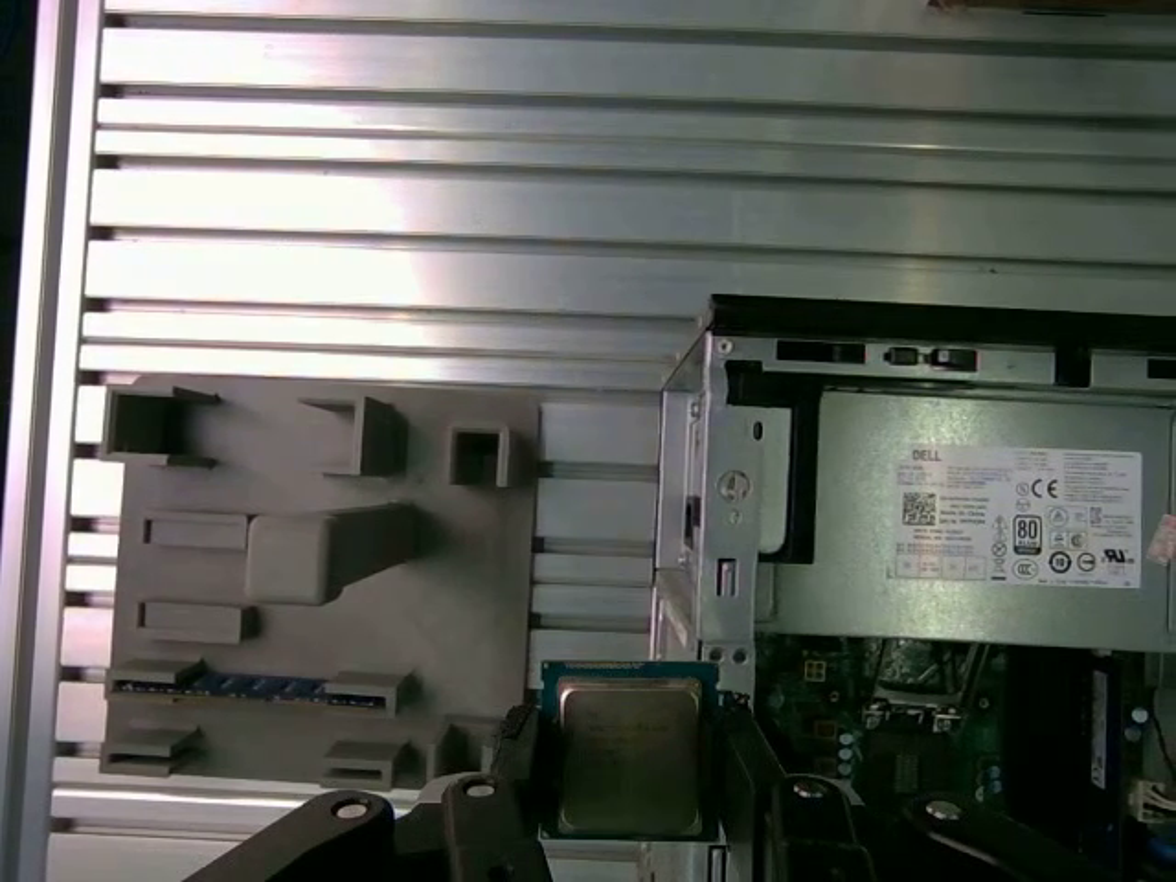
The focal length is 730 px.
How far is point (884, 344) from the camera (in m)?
0.216
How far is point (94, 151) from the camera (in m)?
0.399
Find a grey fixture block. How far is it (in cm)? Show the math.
Location: (304, 555)
Edge pixels: (326, 513), (333, 599)
Apparent span = sqrt((333 - 326)^2 + (599 - 513)^2) = 86 px
Physical span: about 3.0 cm
Distance from the camera = focal length * physical span / apparent span = 730 * 3.0 / 86 = 25.5 cm
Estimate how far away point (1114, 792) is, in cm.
33.0
